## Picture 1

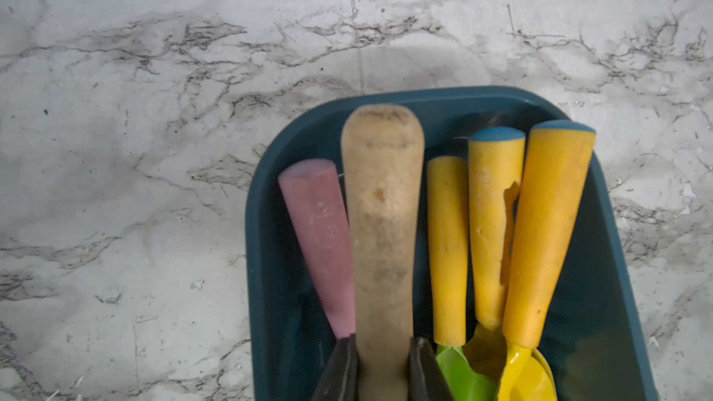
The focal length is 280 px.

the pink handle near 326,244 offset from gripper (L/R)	Left by 24 mm
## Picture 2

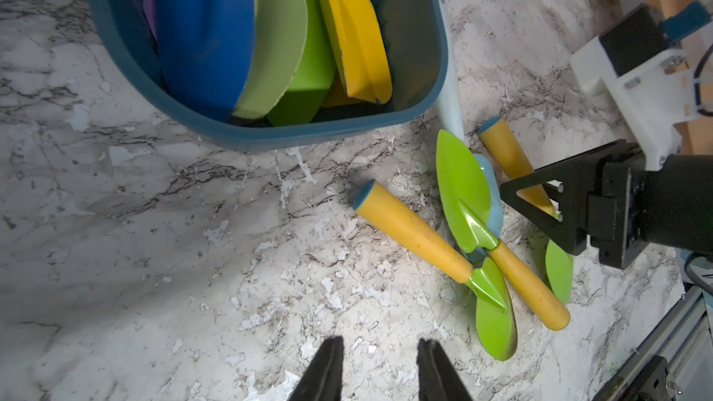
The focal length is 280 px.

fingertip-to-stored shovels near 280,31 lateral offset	Left by 50 mm
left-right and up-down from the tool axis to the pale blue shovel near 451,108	Right by 63 mm / up by 44 mm
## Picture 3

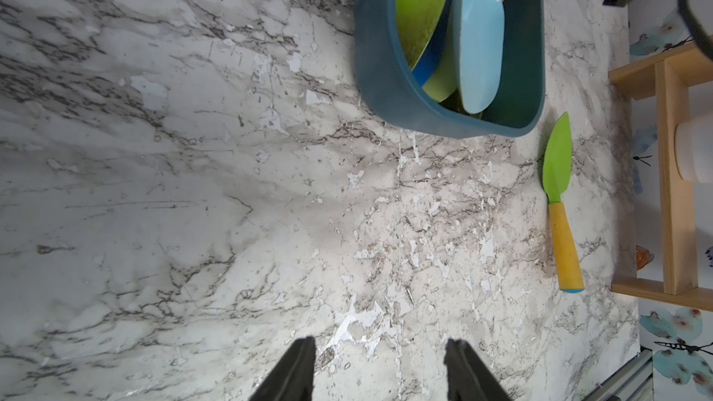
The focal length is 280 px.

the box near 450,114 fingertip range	131 mm
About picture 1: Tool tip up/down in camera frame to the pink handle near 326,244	Up
